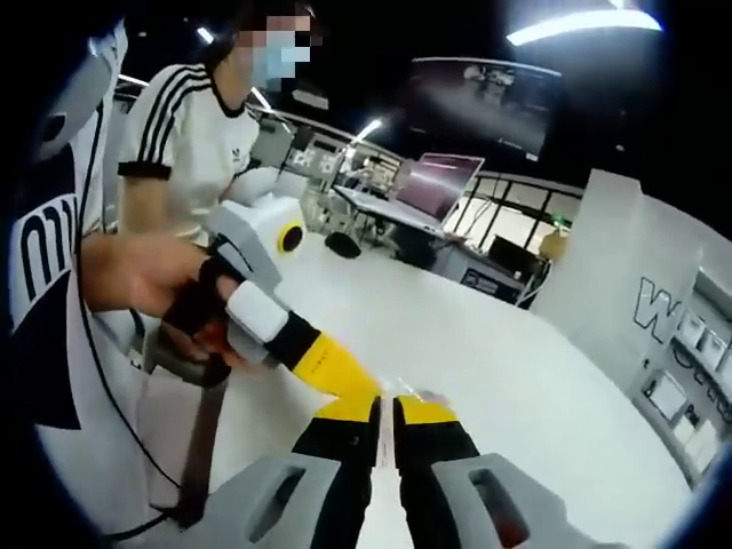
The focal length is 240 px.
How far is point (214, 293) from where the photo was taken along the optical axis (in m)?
0.123

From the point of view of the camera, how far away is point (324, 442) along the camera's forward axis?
64mm

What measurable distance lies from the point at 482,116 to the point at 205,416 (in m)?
0.834

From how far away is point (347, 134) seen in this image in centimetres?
488.6

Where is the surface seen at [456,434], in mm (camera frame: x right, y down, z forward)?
(27, 52, 70)

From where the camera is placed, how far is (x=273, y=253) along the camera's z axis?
0.169 m

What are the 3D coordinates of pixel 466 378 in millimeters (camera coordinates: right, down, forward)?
(115, 123, 289)

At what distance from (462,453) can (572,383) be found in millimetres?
612

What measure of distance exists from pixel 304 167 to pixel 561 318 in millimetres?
5736

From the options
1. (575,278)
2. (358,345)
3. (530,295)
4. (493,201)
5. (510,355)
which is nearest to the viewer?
(358,345)

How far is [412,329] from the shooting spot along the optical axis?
35.2 cm

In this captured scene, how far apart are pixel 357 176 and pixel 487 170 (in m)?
2.972

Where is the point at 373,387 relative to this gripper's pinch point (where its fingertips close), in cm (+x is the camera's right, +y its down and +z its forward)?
(-1.5, 0.0, -0.3)

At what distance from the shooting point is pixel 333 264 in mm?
459

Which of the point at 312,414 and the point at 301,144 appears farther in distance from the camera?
the point at 301,144

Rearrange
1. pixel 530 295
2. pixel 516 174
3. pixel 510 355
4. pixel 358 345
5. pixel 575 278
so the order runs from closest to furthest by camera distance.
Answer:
pixel 358 345 → pixel 510 355 → pixel 575 278 → pixel 530 295 → pixel 516 174

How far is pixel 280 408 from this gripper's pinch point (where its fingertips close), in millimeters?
92

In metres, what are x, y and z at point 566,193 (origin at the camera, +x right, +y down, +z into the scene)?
(3.048, -1.492, 2.848)

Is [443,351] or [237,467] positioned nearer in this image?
[237,467]

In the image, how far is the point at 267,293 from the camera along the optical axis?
0.121 meters

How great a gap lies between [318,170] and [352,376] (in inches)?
233.70

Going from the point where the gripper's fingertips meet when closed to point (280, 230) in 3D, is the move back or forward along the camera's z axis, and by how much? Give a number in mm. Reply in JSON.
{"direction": "forward", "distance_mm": 39}

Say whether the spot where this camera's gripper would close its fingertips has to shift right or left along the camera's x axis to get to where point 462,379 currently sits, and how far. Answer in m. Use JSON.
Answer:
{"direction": "right", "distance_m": 0.096}

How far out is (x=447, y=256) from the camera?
2.507 m

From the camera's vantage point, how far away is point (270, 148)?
445.8 cm

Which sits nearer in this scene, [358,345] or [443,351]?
[358,345]

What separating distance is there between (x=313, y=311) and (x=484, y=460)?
0.849 feet
